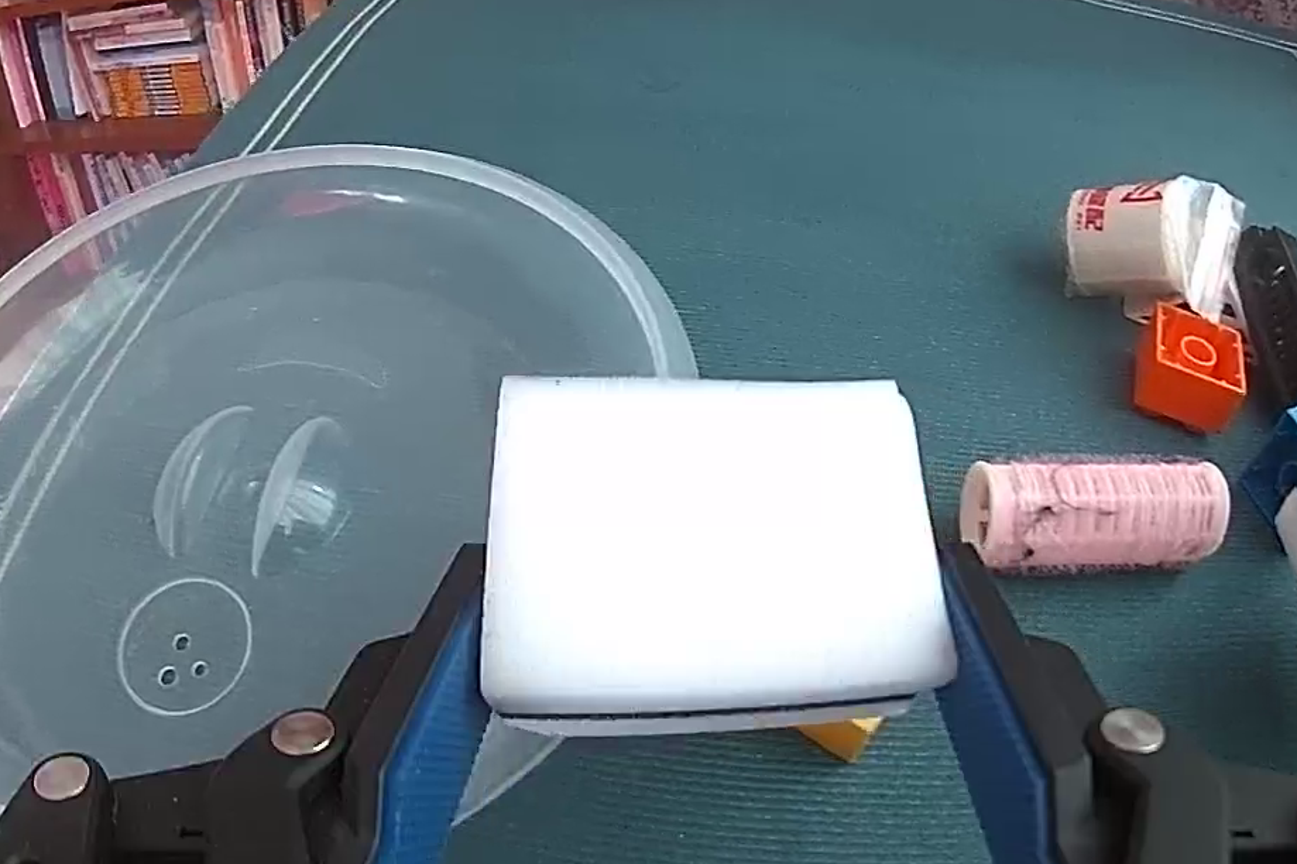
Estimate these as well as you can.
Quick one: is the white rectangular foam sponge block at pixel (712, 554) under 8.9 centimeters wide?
yep
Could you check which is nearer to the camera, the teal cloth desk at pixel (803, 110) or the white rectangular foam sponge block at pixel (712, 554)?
the white rectangular foam sponge block
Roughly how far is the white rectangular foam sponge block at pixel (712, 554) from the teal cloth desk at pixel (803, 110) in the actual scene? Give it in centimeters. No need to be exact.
about 30 centimeters
